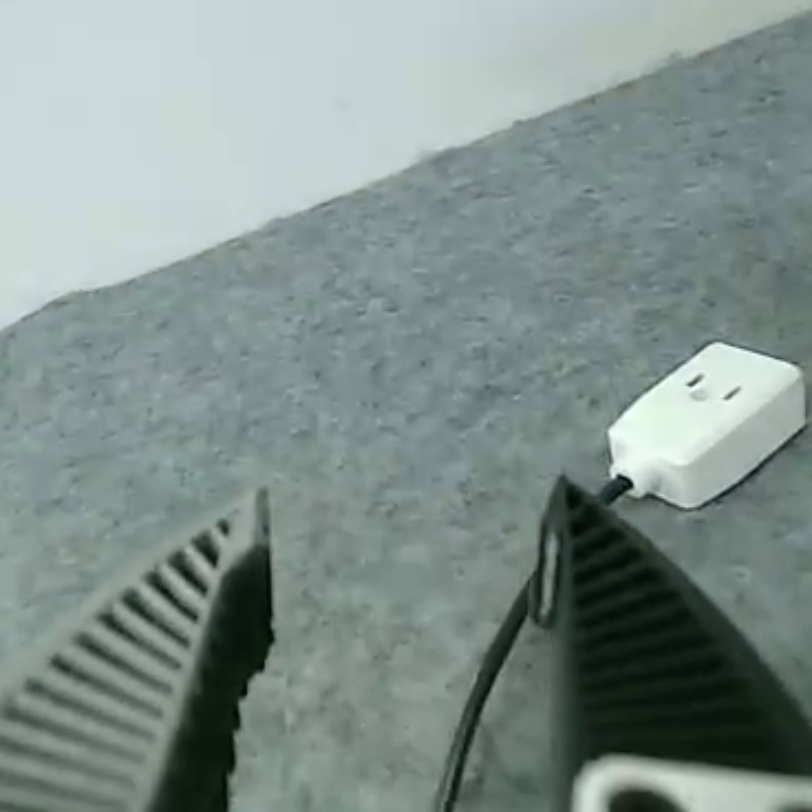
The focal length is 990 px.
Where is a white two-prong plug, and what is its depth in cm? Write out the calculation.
Position in the image: (731, 407)
Opposite edges: (631, 489), (781, 362)
Size in pixels = √((781 − 631)² + (489 − 362)²) = 197 px
Physical size ≈ 5.1 cm
Distance = focal length × physical size ÷ size in pixels = 990 × 5.1 ÷ 197 = 25.6 cm
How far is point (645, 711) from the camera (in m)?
0.087
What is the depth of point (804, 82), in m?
0.393
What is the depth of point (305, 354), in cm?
36.5
